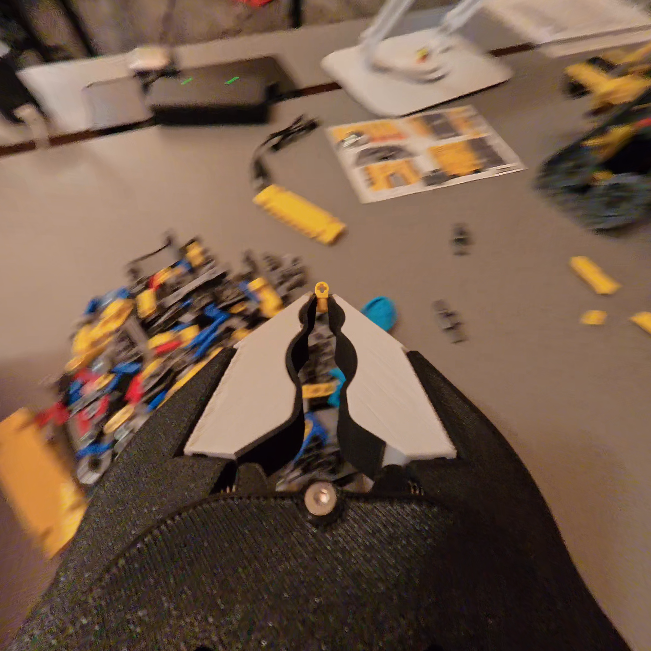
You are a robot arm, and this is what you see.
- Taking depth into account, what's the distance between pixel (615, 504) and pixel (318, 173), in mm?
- 359 millimetres
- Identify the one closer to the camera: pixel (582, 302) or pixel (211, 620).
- Pixel (211, 620)
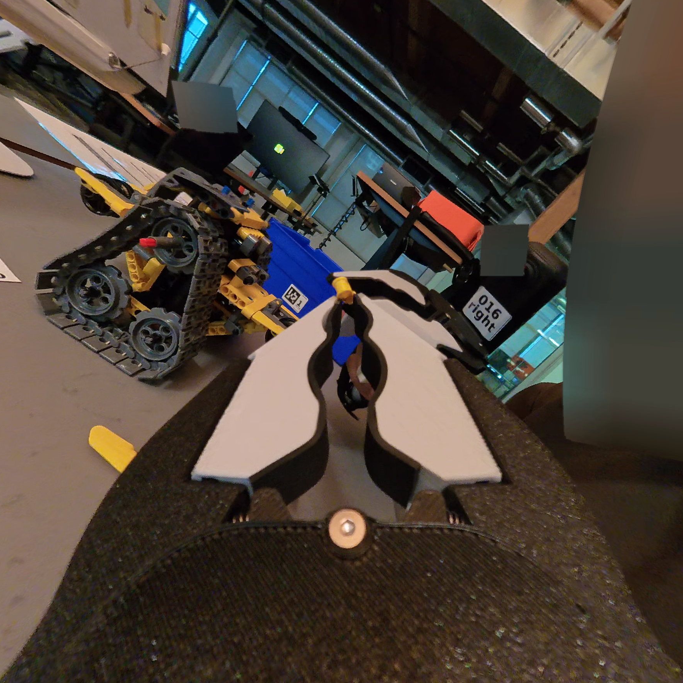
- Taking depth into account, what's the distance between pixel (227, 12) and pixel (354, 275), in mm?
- 2581 millimetres
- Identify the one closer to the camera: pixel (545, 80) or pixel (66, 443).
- Pixel (66, 443)
